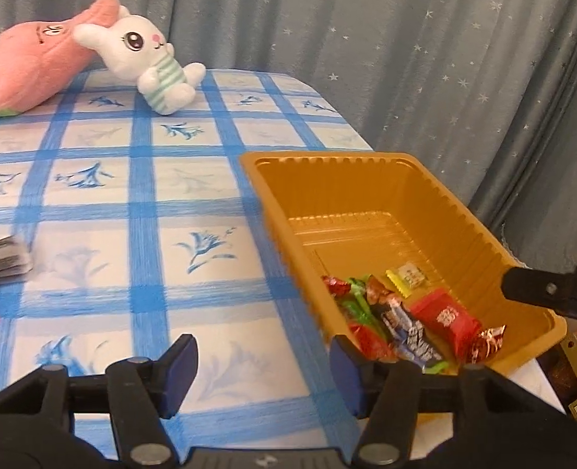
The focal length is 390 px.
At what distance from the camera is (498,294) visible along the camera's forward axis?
1.056ft

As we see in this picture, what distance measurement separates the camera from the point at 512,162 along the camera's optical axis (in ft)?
3.86

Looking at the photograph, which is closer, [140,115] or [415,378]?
[415,378]

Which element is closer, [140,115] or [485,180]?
[140,115]

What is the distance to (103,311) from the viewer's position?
10.42 inches

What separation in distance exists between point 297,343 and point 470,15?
98.9 cm

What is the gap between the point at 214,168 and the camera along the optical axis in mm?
432

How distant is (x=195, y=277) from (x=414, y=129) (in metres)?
0.96

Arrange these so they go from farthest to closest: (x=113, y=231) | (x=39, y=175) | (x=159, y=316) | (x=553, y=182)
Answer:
(x=553, y=182) > (x=39, y=175) > (x=113, y=231) > (x=159, y=316)

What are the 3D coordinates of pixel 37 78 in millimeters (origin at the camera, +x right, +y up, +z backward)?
(-327, 210, -408)

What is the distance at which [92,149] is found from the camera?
16.26 inches

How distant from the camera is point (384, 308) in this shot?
0.985 ft

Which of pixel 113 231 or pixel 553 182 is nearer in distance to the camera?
pixel 113 231

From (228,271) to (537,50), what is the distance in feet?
3.53

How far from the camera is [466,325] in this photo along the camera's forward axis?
0.30 m

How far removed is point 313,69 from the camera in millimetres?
842

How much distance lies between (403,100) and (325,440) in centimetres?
98.7

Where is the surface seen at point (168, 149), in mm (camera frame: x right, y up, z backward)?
(-142, 103, -445)

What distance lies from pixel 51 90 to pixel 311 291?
1.552ft

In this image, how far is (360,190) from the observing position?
41.7cm

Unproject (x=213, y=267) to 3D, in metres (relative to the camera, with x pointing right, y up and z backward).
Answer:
(-0.063, -0.028, -0.325)

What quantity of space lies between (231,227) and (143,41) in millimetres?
284

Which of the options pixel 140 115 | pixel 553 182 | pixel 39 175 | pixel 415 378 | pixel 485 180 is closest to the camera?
pixel 415 378
